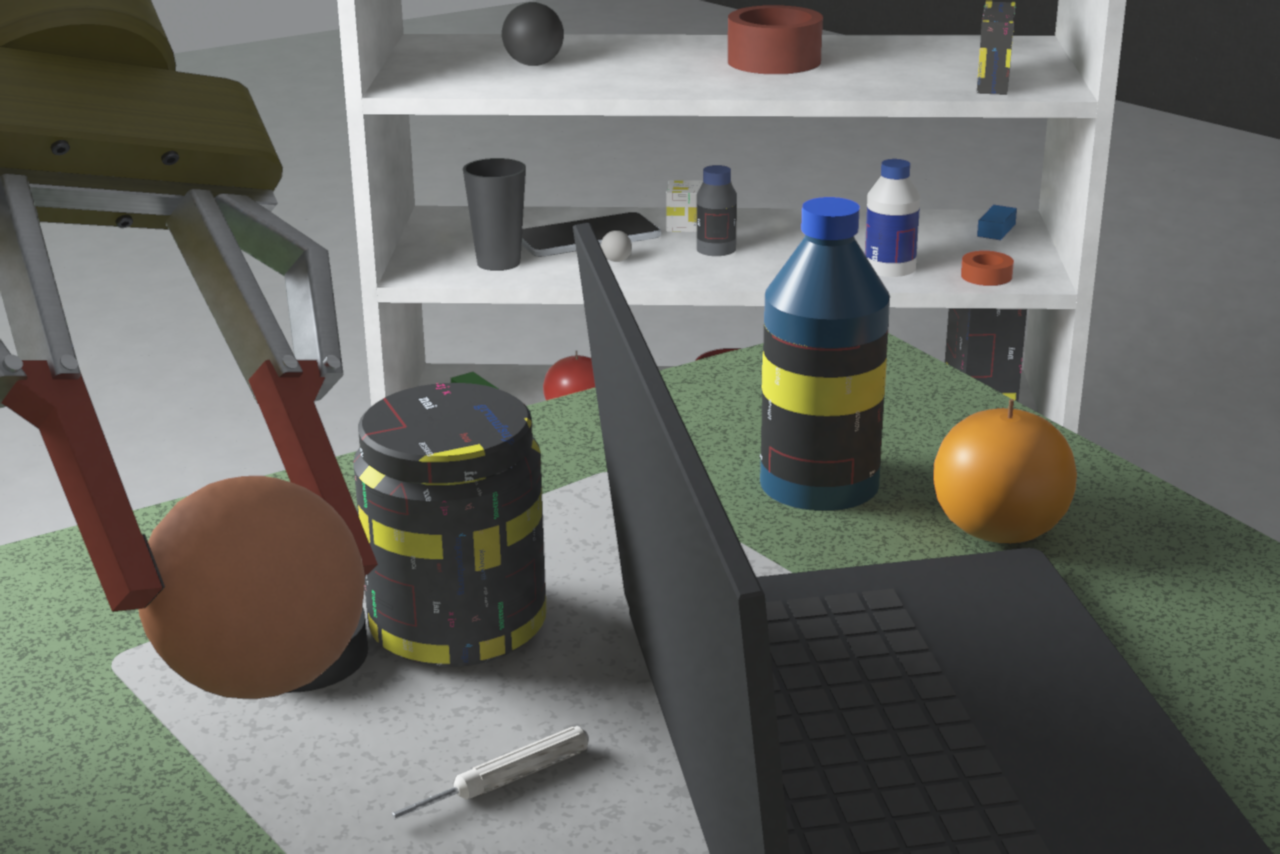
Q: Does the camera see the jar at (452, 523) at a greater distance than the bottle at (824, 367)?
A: nope
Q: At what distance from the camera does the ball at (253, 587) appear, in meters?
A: Depth: 0.430 m.
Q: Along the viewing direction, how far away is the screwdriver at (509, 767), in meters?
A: Roughly 0.765 m from the viewpoint.
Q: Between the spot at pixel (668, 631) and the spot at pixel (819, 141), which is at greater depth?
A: The spot at pixel (819, 141).
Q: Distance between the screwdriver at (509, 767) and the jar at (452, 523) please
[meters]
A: I get 0.114 m.
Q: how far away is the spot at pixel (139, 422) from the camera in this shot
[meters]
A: Estimated at 3.010 m.
